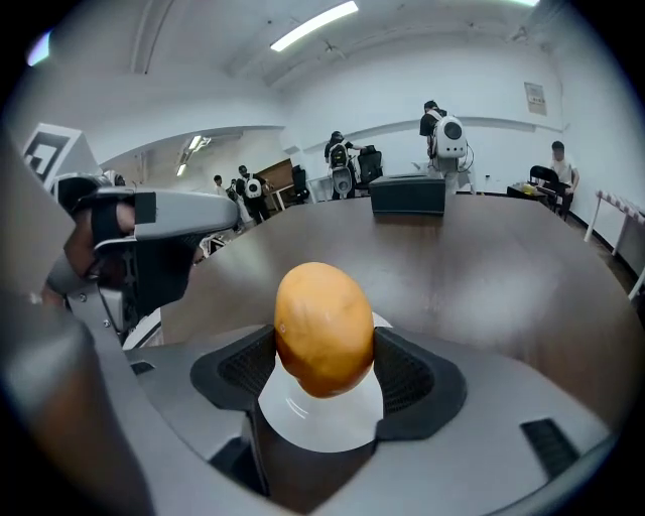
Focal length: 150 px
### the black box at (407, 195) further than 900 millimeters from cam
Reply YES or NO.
NO

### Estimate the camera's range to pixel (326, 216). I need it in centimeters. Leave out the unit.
61.3

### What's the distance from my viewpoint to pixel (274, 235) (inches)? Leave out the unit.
23.3

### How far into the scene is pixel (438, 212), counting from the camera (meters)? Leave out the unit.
0.360

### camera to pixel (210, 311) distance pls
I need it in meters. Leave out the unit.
0.283

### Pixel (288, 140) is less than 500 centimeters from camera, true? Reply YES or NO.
YES

